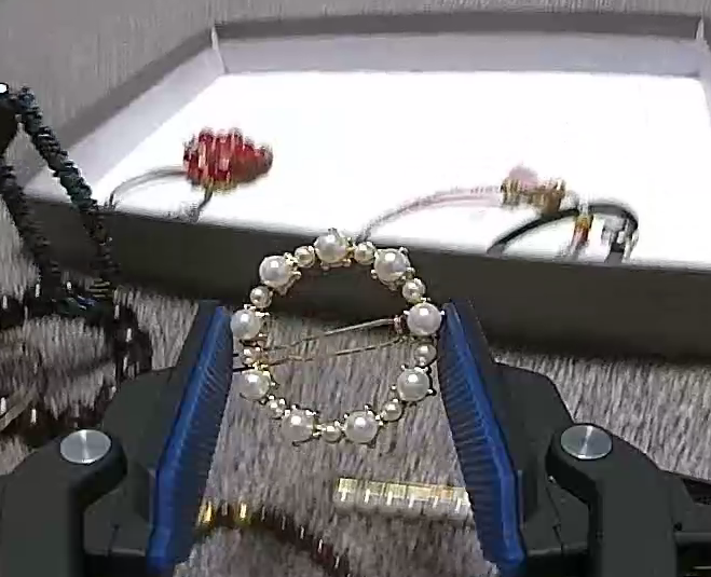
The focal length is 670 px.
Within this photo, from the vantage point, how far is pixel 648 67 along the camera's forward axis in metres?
0.301

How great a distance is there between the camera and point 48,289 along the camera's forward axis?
242 millimetres

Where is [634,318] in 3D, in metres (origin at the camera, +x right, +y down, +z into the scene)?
(0.078, 0.011, 0.176)

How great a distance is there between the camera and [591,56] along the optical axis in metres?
0.310

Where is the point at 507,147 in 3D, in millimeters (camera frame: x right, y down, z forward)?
(67, -60, 281)

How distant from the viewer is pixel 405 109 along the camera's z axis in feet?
1.063

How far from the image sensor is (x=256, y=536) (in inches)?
6.41

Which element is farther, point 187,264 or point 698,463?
point 187,264

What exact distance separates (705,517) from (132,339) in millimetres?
191

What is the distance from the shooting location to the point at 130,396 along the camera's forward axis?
0.097m

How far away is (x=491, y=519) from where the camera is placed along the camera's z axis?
80mm

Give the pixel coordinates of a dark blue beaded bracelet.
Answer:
(63,197)

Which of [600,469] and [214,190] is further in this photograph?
[214,190]

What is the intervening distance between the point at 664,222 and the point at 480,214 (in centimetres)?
7.0

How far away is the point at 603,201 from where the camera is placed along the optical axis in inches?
9.28

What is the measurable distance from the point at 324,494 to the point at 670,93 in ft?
0.815

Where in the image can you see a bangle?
(510, 197)

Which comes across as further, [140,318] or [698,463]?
[140,318]

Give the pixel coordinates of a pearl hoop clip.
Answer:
(338,338)

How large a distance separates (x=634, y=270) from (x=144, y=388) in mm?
127

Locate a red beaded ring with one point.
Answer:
(227,154)
